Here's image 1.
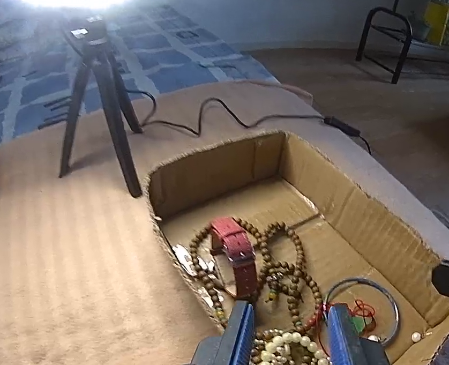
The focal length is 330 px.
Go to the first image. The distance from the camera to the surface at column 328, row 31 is 183.7 centimeters.
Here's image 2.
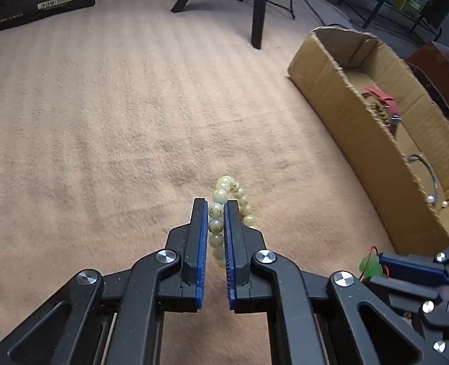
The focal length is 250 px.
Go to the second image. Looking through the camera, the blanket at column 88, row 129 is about 17.0 centimeters away.
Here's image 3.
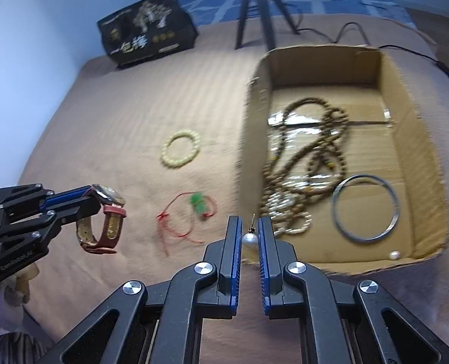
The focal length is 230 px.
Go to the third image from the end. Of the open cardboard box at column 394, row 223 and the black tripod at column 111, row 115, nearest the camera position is the open cardboard box.
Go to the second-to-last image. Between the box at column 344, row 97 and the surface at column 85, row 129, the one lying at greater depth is the box at column 344, row 97.
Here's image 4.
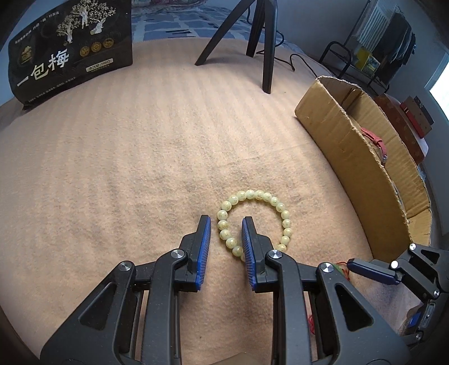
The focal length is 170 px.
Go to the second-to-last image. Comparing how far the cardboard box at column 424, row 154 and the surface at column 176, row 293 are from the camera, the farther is the cardboard box at column 424, row 154.
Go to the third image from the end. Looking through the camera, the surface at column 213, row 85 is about 22.3 centimeters away.
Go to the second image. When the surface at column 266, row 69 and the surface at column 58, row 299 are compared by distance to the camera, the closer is the surface at column 58, row 299.
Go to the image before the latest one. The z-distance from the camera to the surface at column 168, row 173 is 30.1 centimeters.
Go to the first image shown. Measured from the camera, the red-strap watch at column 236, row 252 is 23.5 centimeters away.
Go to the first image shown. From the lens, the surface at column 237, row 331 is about 9.6 centimeters away.
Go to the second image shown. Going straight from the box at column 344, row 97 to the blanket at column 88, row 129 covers 21.3 centimeters.
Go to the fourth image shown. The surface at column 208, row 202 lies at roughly 13.0 centimeters from the camera.
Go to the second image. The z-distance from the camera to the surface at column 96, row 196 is 15.3 centimeters.
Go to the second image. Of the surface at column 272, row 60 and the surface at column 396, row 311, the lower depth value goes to the surface at column 396, row 311.
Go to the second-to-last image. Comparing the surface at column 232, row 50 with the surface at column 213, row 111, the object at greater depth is the surface at column 232, row 50.
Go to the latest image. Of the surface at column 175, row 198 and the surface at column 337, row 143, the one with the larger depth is the surface at column 337, row 143.
